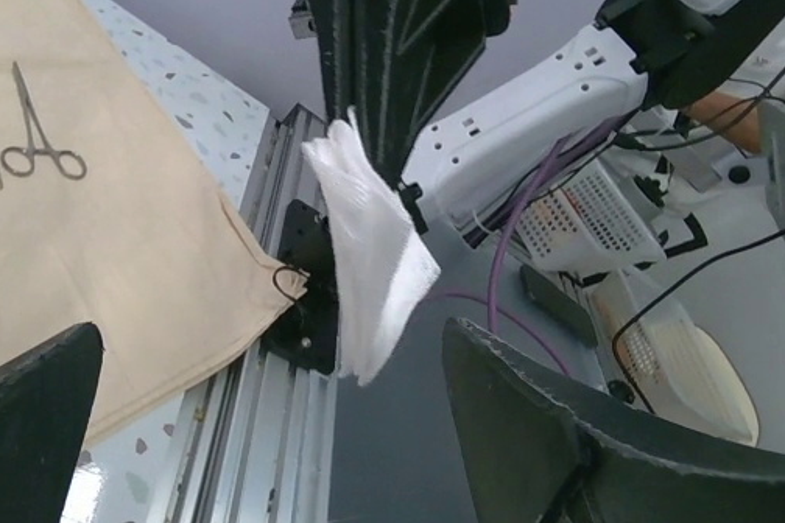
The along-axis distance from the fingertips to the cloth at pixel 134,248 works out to 0.23m.
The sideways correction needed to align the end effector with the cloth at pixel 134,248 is 0.13m left.
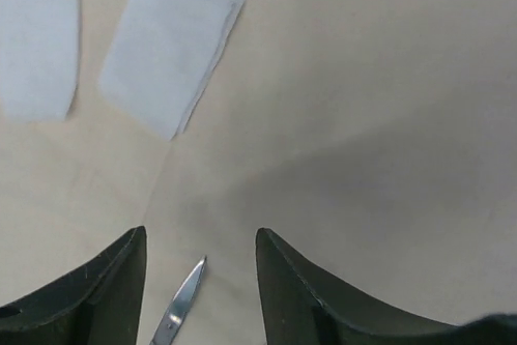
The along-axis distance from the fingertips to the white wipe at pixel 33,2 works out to 0.12m.
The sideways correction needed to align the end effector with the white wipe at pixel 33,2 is 0.08m left.
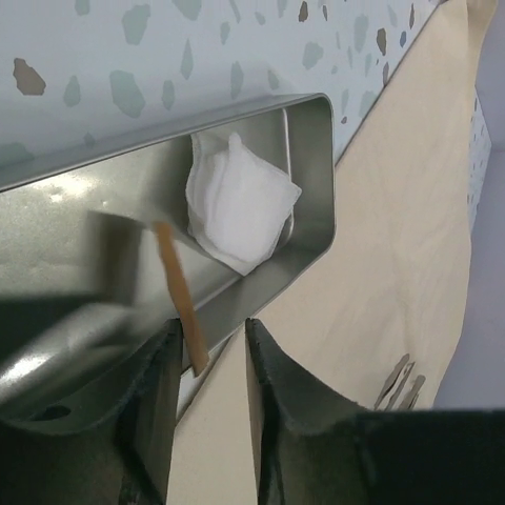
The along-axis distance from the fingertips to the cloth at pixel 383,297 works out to 0.16m.
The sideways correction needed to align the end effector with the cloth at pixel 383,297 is 0.16m right.
